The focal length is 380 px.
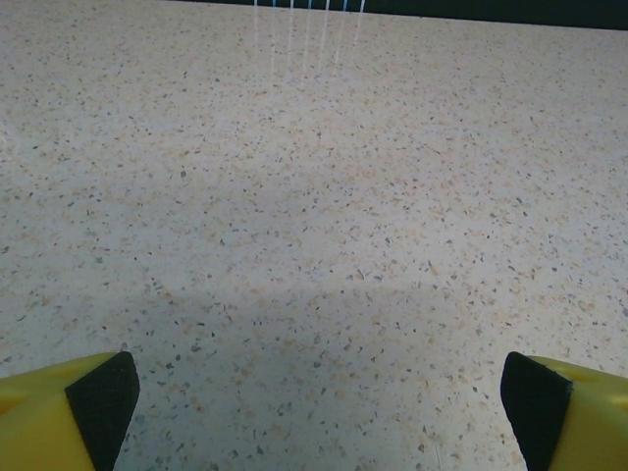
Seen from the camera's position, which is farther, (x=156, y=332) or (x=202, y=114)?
(x=202, y=114)

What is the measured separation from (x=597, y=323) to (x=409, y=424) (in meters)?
0.117

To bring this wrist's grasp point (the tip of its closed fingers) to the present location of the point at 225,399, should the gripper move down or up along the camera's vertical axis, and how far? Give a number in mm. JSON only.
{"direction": "down", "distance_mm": 33}

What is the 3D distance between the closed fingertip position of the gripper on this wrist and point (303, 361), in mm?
77

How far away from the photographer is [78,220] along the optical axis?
20.1 cm

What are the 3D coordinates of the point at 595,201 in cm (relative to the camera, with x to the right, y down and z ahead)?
(18.7, -2.2, 25.1)

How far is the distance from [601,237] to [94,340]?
283mm

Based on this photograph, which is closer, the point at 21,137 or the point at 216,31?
the point at 21,137

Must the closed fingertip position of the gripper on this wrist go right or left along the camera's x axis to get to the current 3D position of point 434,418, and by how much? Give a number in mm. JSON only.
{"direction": "right", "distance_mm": 49}

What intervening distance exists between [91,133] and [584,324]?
306 millimetres

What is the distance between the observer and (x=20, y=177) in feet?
0.707

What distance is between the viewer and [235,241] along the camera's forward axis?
0.203 m

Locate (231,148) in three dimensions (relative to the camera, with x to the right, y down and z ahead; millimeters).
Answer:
(-54, -56, 248)

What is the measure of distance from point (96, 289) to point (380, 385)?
0.137 m

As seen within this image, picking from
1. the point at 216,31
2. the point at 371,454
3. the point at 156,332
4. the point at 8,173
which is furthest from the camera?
the point at 216,31

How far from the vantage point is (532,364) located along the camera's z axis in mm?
81

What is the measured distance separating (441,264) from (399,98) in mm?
158

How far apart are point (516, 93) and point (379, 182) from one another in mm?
182

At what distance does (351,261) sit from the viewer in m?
0.202

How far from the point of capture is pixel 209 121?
263 millimetres

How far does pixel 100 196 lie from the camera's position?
0.697 feet

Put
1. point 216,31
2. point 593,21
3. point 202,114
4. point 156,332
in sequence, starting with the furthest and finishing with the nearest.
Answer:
point 593,21 → point 216,31 → point 202,114 → point 156,332

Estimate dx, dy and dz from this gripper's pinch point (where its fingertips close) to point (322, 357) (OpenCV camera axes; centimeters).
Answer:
(0.2, 2.0, 7.6)

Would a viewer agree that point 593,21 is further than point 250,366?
Yes

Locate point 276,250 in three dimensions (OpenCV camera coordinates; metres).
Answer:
(-0.020, 0.008, 0.202)

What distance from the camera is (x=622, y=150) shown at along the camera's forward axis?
290 mm

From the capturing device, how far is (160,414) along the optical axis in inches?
5.85
